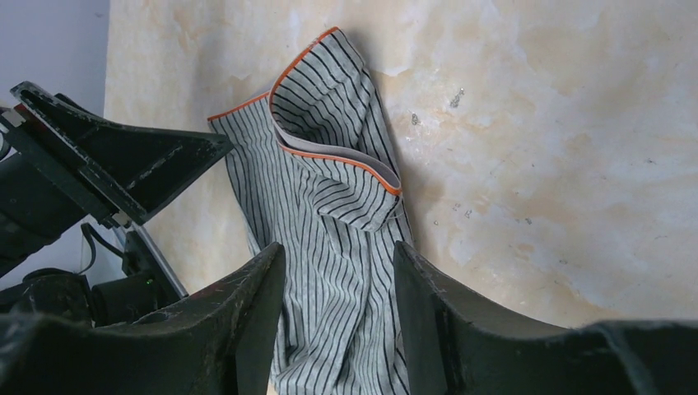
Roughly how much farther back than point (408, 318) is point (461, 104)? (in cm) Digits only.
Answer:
6.2
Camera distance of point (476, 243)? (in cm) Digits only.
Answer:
17.9
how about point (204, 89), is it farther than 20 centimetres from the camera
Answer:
Yep.
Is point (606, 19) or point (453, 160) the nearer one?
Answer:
point (606, 19)
